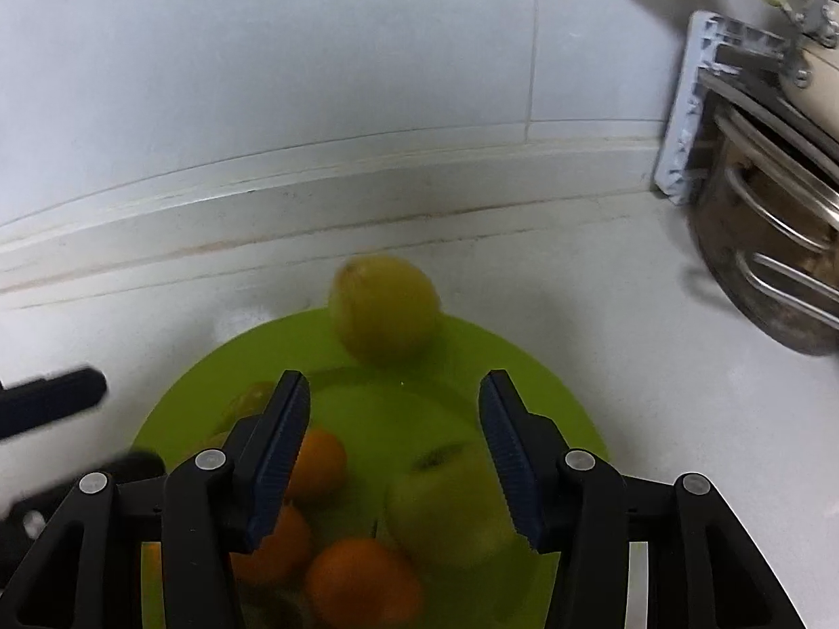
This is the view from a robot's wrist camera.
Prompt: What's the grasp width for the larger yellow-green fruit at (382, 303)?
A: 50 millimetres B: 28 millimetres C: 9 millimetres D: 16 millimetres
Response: A

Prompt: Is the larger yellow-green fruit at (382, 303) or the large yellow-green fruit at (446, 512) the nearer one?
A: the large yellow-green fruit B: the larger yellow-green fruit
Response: A

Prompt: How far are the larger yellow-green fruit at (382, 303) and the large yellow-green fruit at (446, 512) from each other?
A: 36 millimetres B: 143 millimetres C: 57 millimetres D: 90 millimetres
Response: D

